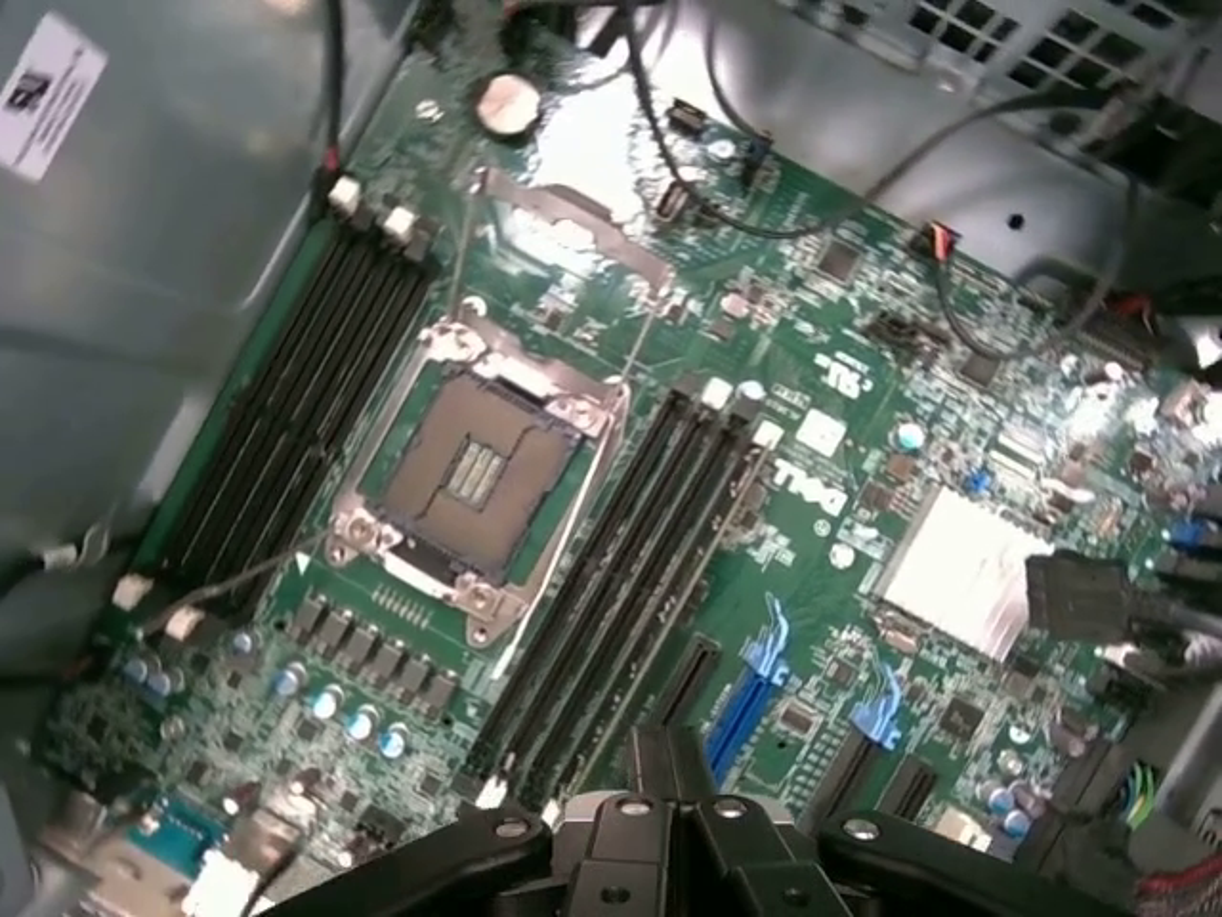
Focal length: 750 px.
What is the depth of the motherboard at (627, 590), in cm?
25.3
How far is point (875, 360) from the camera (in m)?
0.252
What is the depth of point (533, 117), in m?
0.251
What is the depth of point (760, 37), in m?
0.265
